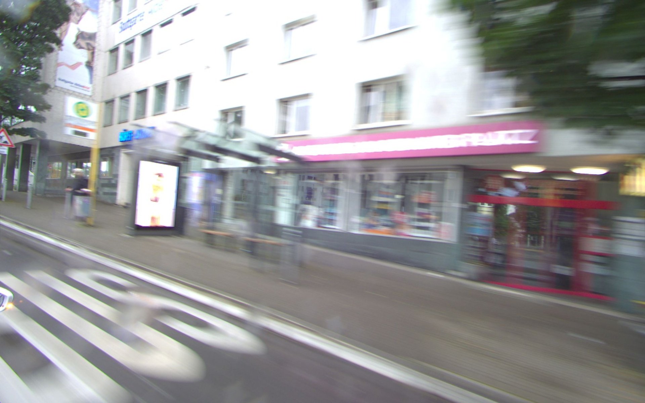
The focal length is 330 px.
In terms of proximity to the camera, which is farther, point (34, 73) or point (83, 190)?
point (34, 73)

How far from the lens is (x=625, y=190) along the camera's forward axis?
705cm

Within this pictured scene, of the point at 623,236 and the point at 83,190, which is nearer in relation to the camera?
the point at 623,236

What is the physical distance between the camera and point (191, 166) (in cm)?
1507

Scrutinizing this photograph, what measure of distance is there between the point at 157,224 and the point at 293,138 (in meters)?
5.11

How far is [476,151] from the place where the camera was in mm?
7977

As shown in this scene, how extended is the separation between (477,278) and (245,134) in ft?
31.1

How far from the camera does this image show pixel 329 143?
10.5 metres

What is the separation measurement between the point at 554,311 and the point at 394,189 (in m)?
5.32

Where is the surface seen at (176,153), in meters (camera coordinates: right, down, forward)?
(-4.29, -1.59, 9.65)

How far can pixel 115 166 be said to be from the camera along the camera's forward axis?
1955cm

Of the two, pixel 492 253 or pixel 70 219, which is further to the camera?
pixel 492 253

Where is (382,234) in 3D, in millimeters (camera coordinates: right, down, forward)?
(1811, 724, 10209)

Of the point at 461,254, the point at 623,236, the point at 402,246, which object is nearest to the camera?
the point at 623,236

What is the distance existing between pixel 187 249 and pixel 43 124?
58.8 feet

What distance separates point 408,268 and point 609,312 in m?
4.15

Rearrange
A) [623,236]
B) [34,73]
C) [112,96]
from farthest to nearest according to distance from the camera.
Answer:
1. [112,96]
2. [34,73]
3. [623,236]

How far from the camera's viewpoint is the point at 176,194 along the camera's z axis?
9.73 metres

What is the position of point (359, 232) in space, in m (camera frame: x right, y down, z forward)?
(1.15, 0.69, 10.66)

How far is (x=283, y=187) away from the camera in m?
12.7

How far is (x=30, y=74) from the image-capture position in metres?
15.5

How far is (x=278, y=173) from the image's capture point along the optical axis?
12902mm

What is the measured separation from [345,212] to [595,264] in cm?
684
